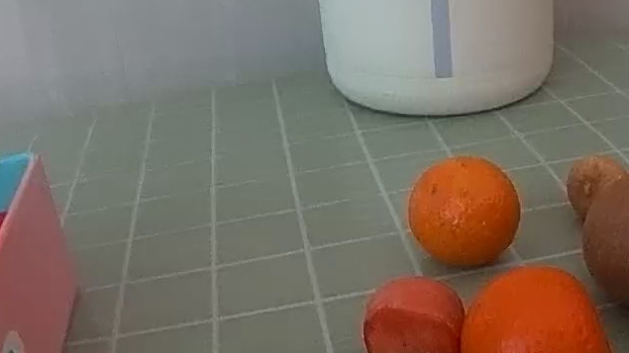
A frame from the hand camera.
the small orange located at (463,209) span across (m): 0.04
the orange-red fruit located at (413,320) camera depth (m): 0.20
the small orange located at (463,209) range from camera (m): 0.24
